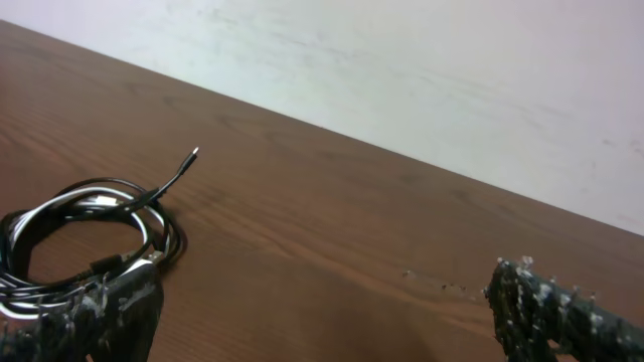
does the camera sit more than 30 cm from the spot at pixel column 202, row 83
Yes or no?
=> Yes
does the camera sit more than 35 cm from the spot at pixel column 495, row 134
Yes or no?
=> Yes
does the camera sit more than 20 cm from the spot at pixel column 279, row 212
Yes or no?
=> Yes
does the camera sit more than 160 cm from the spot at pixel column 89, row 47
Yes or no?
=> No
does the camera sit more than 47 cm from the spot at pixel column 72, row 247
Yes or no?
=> No
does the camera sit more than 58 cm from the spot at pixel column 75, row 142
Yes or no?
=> No
